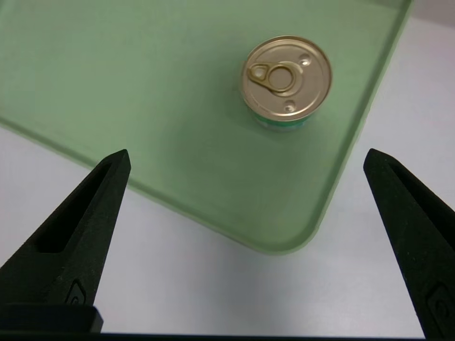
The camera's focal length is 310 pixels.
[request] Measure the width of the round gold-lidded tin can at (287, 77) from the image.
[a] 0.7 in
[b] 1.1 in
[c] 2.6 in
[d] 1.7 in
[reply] [c] 2.6 in
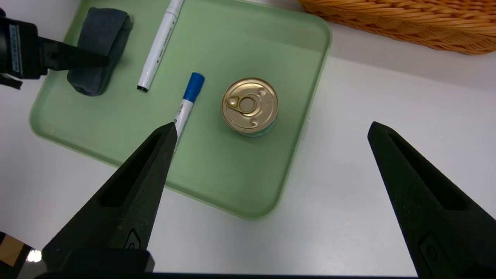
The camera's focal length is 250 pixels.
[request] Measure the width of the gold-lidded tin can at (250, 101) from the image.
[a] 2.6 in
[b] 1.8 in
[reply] [a] 2.6 in
